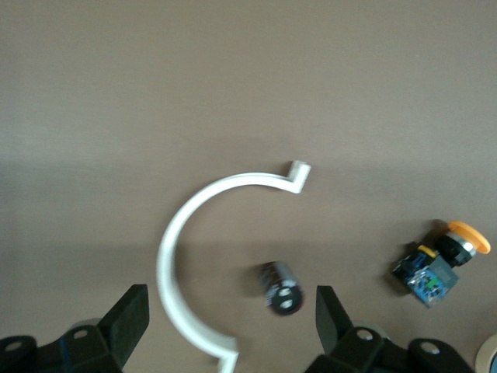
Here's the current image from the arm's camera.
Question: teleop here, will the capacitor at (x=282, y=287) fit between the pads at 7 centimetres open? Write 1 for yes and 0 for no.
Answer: 1

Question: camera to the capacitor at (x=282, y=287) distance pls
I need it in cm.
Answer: 22.9

